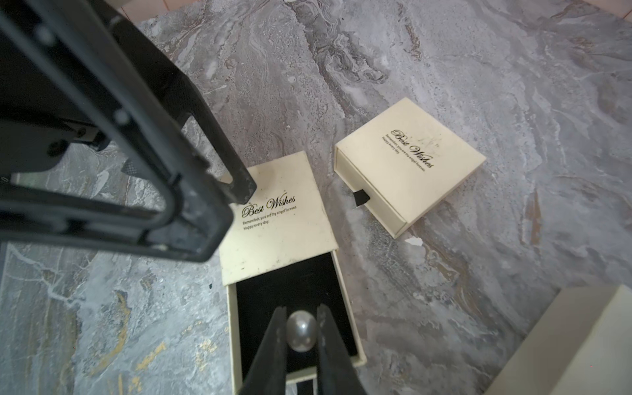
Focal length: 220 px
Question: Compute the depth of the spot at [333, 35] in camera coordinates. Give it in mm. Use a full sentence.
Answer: In camera coordinates, the spot at [333, 35] has a depth of 298 mm.

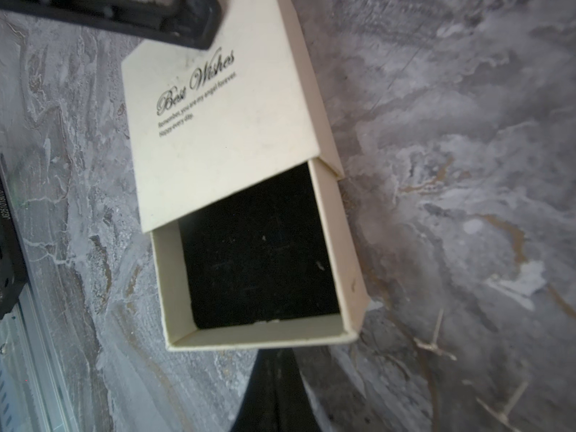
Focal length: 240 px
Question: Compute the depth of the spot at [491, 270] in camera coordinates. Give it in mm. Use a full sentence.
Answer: In camera coordinates, the spot at [491, 270] has a depth of 78 mm.

